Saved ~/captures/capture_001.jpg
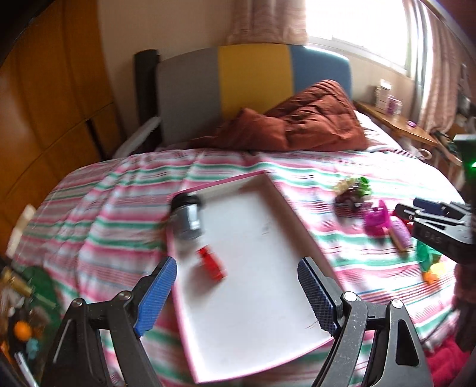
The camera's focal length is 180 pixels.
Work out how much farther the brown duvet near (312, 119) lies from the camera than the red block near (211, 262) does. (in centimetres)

23.0cm

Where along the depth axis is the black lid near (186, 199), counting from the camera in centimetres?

27.2cm

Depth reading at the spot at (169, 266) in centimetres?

10.5cm

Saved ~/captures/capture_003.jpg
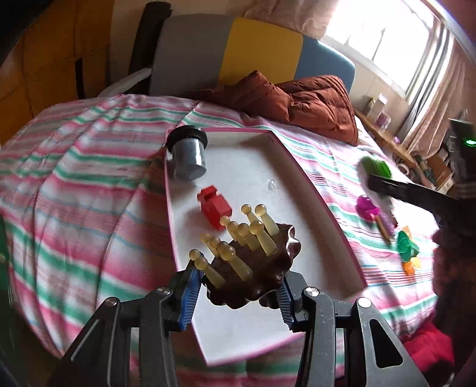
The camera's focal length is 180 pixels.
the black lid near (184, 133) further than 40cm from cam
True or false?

false

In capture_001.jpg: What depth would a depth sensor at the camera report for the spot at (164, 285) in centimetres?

9.3cm

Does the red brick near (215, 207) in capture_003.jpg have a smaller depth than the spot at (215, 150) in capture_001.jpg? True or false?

true

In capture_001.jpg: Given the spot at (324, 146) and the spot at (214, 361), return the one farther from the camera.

the spot at (324, 146)

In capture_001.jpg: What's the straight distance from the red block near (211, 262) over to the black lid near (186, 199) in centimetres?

10.6cm

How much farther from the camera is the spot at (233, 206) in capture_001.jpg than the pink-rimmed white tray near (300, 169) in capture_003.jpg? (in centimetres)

6.5cm

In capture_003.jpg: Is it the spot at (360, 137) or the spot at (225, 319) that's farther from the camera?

the spot at (360, 137)

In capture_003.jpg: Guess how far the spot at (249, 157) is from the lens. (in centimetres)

29.1cm

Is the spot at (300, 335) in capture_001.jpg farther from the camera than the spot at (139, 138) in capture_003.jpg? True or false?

false

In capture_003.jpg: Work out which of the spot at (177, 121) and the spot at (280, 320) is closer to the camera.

the spot at (280, 320)

